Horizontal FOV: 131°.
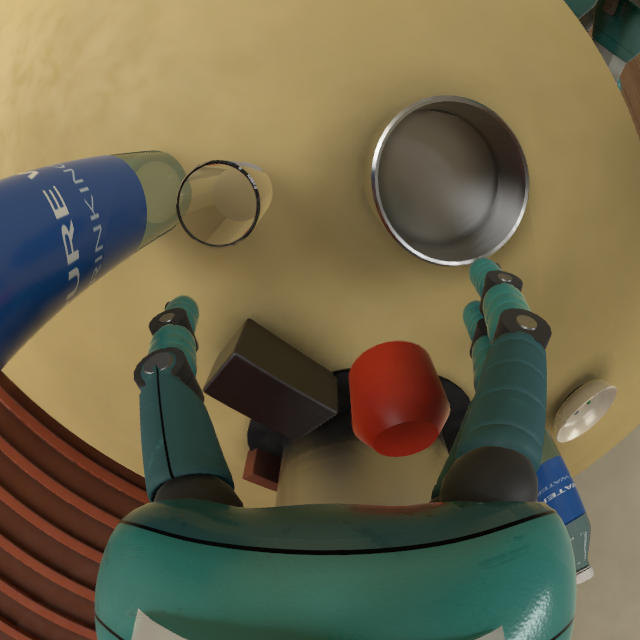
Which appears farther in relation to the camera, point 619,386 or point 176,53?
point 619,386

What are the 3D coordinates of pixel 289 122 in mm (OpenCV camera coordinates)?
(-19, -126, 147)

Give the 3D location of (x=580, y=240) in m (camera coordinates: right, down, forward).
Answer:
(0.244, -0.074, 0.173)

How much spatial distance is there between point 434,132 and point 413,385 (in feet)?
0.515

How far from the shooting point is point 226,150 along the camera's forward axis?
0.156 meters

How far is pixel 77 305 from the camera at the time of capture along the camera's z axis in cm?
22.5

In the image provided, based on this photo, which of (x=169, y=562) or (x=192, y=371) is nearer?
(x=169, y=562)

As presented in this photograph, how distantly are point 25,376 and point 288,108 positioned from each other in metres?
0.622

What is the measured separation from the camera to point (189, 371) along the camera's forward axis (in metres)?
0.085

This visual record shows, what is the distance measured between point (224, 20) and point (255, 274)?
7.75 inches

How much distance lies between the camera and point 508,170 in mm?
138

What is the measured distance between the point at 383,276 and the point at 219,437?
0.957ft

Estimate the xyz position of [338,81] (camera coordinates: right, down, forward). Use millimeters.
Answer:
(12, -150, 131)

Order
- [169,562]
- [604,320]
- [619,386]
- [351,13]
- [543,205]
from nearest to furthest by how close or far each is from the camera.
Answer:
1. [169,562]
2. [351,13]
3. [543,205]
4. [604,320]
5. [619,386]

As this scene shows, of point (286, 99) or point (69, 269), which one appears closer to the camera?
point (69, 269)

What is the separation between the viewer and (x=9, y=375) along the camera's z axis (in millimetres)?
324

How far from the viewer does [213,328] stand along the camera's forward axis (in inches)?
9.28

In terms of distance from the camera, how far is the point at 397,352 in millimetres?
119

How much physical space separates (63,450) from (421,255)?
0.897 meters

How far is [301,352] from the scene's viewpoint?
245 millimetres

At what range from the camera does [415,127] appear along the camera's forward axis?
14.2 centimetres

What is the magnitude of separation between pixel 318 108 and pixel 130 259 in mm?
190

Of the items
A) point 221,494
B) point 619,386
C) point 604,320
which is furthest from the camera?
point 619,386
